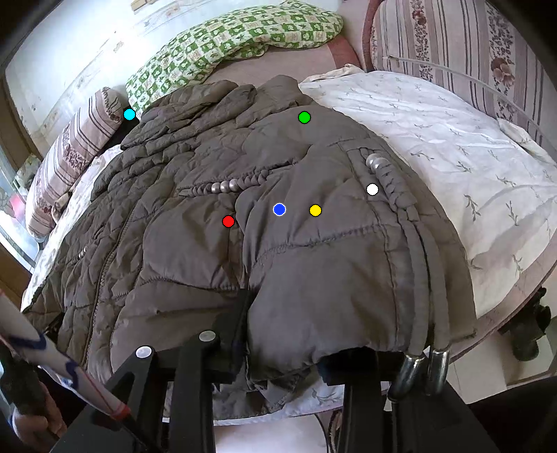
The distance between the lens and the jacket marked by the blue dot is 5 inches.
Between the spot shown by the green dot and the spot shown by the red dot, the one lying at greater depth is the spot shown by the green dot.
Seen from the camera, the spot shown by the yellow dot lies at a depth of 4 inches.
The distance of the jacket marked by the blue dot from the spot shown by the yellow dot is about 1 inch.
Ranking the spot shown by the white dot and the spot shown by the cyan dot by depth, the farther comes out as the spot shown by the cyan dot.
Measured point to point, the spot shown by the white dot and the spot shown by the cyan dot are 37 inches apart.
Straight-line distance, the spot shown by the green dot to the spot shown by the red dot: 6 inches.
